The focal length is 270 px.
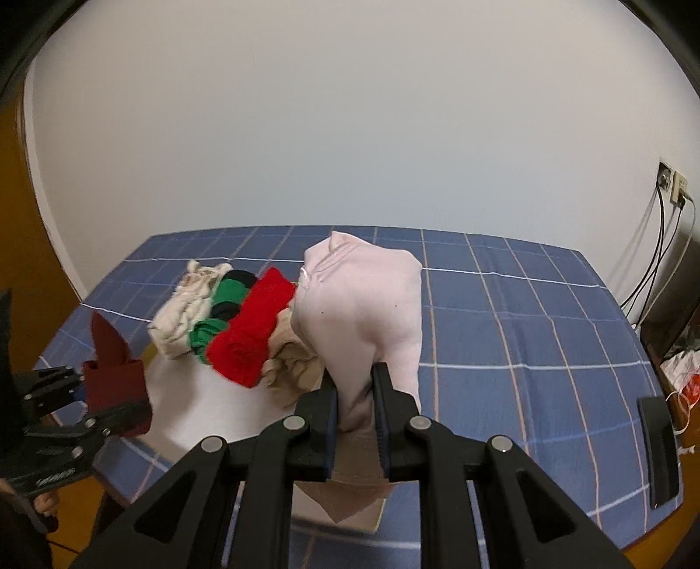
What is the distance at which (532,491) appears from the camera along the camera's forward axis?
4.7cm

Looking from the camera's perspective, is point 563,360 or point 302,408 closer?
point 302,408

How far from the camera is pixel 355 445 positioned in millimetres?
102

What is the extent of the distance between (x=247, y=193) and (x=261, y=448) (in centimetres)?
50.0

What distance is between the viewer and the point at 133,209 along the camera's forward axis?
510 millimetres

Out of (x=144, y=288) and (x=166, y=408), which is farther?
(x=144, y=288)

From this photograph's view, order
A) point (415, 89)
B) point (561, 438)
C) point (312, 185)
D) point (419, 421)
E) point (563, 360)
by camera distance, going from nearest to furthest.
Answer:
point (419, 421)
point (561, 438)
point (563, 360)
point (415, 89)
point (312, 185)

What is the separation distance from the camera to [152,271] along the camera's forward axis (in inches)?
16.49

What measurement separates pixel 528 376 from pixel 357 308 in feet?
0.692

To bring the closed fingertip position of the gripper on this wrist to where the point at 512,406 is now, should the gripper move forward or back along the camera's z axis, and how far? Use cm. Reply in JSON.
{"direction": "forward", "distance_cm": 6.3}

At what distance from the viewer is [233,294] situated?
0.283 meters

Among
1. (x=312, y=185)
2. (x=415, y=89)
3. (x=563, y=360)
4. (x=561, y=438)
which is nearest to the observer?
(x=561, y=438)

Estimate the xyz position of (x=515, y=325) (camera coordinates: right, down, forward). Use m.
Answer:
(0.186, 0.026, 0.262)

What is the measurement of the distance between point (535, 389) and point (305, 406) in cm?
22.5

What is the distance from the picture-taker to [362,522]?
0.453 feet

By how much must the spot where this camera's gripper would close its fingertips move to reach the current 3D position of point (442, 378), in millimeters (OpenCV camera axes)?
(80, 31, 93)

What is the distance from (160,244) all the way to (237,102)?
364 mm

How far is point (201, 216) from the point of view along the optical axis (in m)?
0.510

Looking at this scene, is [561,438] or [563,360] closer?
[561,438]

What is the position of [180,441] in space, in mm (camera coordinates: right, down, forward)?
(-152, 125, 183)

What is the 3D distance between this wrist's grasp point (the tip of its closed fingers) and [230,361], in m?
0.151

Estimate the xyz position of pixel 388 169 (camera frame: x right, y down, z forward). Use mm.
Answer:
(63, -219, 402)

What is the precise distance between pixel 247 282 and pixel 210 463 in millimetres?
268

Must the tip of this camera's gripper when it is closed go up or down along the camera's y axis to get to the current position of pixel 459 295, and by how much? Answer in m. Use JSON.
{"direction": "up", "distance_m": 0.045}

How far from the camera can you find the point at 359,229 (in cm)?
46.4

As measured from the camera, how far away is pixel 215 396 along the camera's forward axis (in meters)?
0.223

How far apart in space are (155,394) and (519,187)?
0.602 meters
